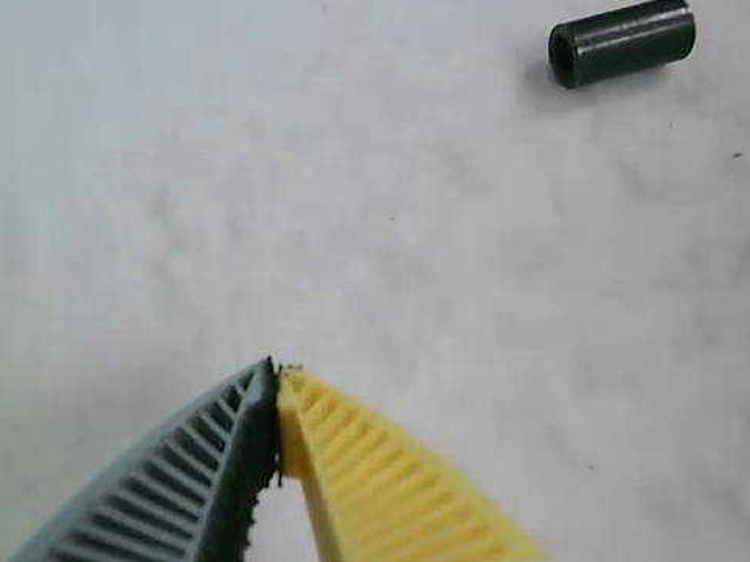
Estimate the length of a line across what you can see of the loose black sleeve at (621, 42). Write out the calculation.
True span: about 1.8 cm
Endpoints: (613, 9), (630, 74)
Apparent span = sqrt((630 - 613)^2 + (74 - 9)^2) = 67 px
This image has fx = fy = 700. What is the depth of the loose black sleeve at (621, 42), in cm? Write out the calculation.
Distance = focal length * true span / apparent span = 700 * 1.8 / 67 = 18.8 cm
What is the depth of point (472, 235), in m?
0.18
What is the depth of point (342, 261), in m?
0.18
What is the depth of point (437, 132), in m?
0.20
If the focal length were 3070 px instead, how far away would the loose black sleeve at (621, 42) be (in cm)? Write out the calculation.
Distance = focal length * true span / apparent span = 3070 * 1.8 / 67 = 82.5 cm
